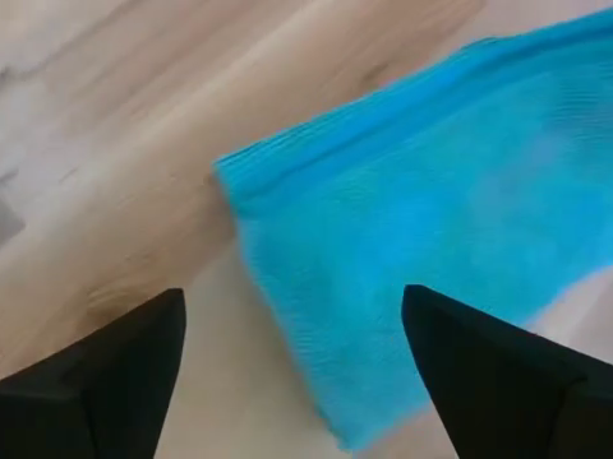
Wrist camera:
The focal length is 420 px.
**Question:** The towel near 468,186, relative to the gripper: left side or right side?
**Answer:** Going by the photo, right.

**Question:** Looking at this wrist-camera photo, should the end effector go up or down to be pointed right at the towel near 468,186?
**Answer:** It's up.

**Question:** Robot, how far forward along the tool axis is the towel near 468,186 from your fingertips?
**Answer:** Estimated 6.0 centimeters.

